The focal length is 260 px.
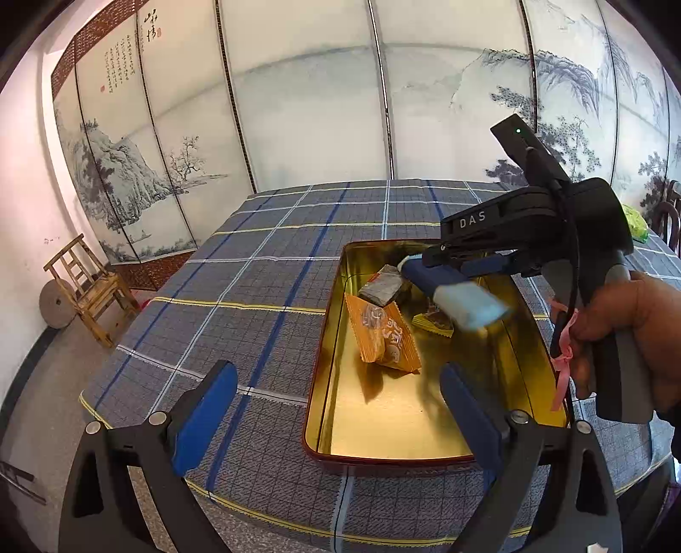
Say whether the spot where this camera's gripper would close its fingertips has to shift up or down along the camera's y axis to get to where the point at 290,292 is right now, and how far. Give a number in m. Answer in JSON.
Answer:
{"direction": "up", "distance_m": 0.031}

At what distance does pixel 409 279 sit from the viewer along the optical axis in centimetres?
27.5

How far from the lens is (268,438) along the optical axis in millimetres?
182

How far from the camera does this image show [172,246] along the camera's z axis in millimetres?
1217

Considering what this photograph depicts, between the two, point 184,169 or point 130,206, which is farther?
point 130,206

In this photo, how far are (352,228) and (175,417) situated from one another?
0.41m

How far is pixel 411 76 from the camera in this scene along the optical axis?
1.829 feet

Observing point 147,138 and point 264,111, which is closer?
point 264,111

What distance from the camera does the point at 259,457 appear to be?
0.17 m

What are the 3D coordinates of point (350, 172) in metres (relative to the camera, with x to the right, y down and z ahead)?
(0.039, -0.384, 0.803)

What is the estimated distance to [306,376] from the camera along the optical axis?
229 mm

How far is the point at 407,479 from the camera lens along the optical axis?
5.68 inches

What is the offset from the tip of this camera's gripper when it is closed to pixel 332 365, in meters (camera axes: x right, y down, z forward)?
(-0.006, 0.033, 0.096)

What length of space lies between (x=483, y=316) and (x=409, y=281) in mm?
101

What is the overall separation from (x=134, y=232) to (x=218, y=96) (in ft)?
3.21

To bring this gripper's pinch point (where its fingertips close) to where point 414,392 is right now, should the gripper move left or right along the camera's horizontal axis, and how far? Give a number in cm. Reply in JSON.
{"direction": "right", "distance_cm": 6.3}

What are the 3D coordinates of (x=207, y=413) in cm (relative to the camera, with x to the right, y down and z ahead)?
(-4.5, 4.3, 7.5)

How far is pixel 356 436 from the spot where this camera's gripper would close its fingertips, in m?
0.09

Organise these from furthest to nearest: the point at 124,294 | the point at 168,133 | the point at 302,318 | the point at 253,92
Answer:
1. the point at 124,294
2. the point at 168,133
3. the point at 253,92
4. the point at 302,318

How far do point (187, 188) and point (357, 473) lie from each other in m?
1.24

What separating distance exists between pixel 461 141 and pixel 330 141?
0.42 m

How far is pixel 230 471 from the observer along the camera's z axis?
0.519 ft

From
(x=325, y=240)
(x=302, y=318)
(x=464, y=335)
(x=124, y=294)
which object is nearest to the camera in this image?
(x=464, y=335)

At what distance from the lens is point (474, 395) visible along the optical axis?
0.07 meters

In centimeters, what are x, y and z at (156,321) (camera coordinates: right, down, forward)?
(-26.8, 4.8, 31.7)

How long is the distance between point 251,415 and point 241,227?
43.1cm

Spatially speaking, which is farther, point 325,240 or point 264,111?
point 264,111
